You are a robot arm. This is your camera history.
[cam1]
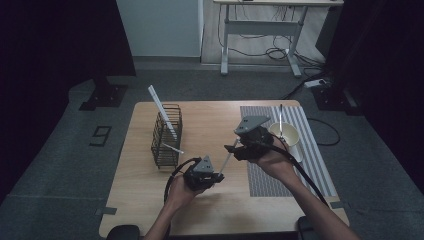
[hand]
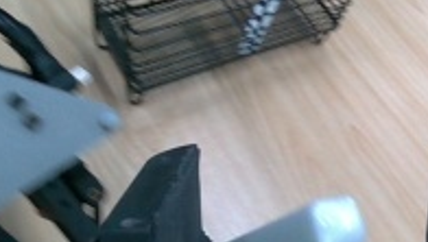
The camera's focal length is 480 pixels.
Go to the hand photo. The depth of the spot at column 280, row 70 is 43.2 cm.
